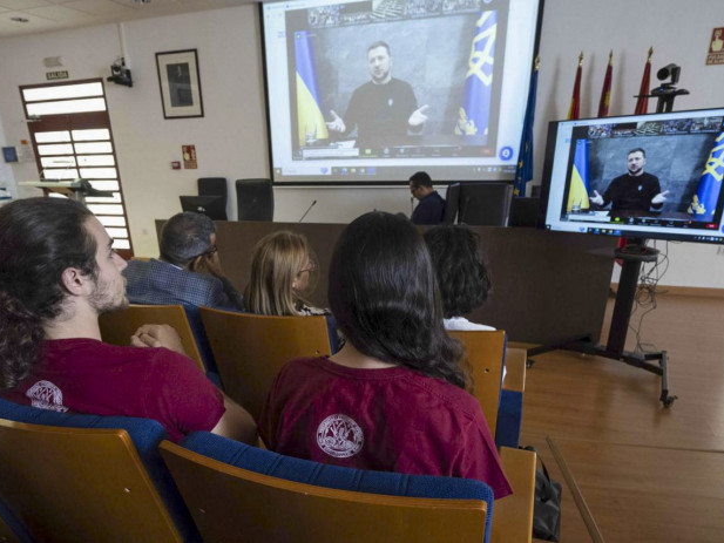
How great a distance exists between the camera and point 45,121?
4.97 metres

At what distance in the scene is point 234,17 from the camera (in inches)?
163

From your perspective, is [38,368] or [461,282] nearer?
[38,368]

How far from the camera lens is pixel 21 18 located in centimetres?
396

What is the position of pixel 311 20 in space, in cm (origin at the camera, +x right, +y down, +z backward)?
(-54, -262, -398)

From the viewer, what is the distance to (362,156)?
4.30m

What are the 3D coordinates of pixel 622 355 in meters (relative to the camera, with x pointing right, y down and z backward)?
(1.59, 0.52, -2.51)

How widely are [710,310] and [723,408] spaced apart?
5.91ft

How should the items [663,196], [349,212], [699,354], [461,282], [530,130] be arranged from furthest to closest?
[349,212] > [530,130] > [699,354] > [663,196] > [461,282]

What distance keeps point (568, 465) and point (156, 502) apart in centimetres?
172

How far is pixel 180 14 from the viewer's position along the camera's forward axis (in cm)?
424

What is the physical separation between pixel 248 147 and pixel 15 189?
3.81m

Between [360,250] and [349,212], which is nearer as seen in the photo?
[360,250]

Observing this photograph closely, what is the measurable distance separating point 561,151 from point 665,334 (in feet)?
5.65

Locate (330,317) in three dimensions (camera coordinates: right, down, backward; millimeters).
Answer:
(-122, 168, -1403)

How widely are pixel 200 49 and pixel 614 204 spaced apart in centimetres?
446

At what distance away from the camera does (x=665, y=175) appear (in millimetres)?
2209

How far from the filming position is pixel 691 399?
2275mm

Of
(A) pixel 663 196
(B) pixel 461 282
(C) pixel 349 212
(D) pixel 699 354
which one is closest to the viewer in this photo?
(B) pixel 461 282

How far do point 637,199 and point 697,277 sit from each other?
2411 mm

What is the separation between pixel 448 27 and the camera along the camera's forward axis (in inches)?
147

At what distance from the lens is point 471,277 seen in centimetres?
135
